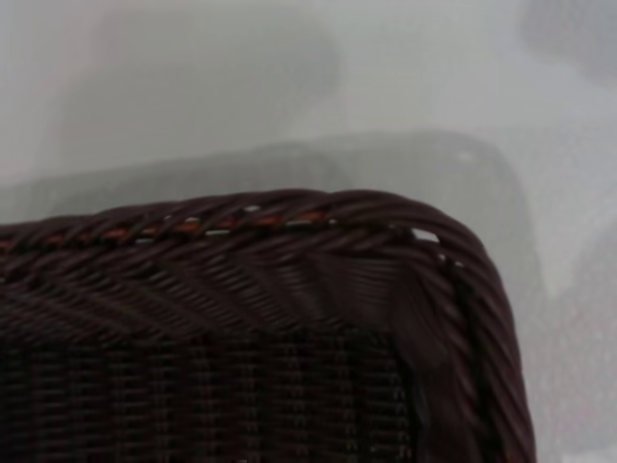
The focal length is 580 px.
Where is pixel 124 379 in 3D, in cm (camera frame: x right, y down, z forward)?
(-8.1, 6.2, 24.9)

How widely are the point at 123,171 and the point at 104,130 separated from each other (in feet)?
0.071

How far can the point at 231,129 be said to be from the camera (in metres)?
0.265

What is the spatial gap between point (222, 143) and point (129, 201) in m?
0.053

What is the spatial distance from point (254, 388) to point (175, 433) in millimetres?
38

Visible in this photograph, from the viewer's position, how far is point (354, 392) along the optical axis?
0.237 m

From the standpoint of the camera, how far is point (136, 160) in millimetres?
275

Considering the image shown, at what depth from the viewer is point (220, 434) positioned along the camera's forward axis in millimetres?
246

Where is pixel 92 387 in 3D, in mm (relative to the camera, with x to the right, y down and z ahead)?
(-94, 65, 249)

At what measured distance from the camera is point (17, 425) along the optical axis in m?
0.247

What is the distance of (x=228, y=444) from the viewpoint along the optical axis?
245mm

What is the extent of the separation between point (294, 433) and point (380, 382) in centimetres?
4.2

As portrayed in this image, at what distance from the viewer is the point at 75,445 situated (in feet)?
0.811

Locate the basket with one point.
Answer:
[290,319]

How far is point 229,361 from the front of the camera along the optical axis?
0.810ft
